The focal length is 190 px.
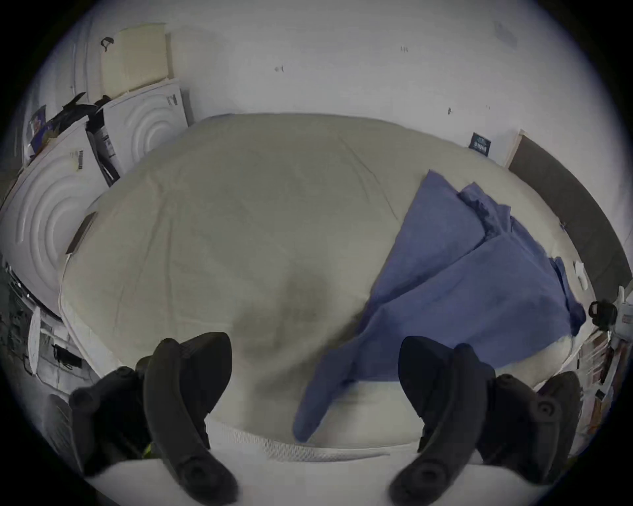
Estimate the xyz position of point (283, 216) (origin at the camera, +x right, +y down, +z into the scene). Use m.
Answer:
(-0.048, -0.053, 0.260)

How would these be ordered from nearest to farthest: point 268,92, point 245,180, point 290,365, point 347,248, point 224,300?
point 290,365 → point 224,300 → point 347,248 → point 245,180 → point 268,92

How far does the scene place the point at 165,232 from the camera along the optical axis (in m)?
0.239

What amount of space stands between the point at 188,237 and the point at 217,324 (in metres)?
0.147

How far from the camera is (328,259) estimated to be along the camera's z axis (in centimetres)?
21.9

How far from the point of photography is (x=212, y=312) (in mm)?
174

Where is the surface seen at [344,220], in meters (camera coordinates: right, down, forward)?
(0.039, -0.047, 0.260)

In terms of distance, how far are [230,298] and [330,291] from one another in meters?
0.108

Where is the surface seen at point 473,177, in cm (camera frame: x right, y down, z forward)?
(53.6, -26.4, 45.8)

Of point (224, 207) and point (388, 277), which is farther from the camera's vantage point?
point (224, 207)

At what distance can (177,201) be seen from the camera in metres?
0.284

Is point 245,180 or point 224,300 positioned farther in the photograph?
point 245,180

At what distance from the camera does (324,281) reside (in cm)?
20.2

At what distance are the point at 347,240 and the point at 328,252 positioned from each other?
0.033 metres

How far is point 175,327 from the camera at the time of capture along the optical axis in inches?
6.20

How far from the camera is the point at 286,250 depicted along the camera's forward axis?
0.739ft

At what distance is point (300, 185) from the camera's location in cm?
31.1

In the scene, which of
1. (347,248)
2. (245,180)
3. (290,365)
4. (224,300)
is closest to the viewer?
(290,365)

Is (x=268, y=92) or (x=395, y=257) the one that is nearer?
(x=395, y=257)

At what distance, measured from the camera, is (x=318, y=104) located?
81.8 centimetres

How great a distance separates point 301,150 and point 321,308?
384 mm

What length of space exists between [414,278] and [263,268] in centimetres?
17.4

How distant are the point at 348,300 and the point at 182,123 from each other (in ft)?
4.300
